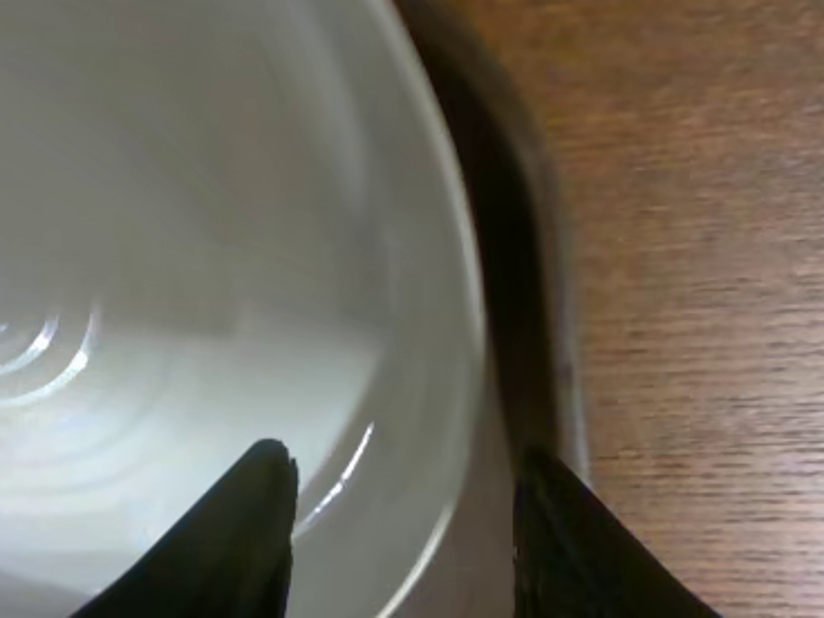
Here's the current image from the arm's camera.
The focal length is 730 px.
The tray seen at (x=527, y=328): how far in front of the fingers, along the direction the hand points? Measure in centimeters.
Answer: 2.7 cm.
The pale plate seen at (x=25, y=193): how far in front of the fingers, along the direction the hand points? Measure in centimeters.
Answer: 4.8 cm.
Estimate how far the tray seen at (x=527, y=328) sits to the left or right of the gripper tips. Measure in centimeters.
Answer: Right: 2.1 cm.
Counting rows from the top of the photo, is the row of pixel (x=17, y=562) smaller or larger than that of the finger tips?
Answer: Larger.
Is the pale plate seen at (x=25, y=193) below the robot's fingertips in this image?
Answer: No.
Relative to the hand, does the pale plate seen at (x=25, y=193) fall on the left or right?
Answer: Left.
